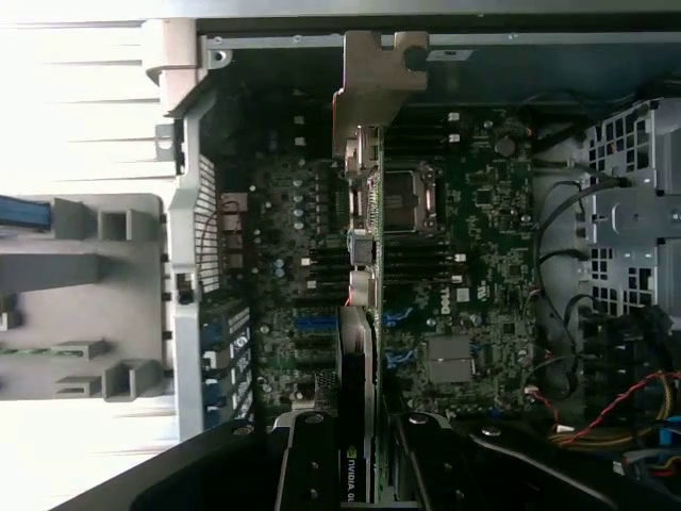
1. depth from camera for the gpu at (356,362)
14 centimeters.
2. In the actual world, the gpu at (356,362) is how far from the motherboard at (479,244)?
31 centimeters.
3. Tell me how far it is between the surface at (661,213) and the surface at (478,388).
22 centimeters.
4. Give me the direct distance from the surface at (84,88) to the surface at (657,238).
55 centimeters.
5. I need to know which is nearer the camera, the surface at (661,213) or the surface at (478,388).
The surface at (661,213).
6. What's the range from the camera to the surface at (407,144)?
41 centimeters.
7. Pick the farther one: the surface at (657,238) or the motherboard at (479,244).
The motherboard at (479,244).
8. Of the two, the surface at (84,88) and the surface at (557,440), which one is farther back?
The surface at (84,88).
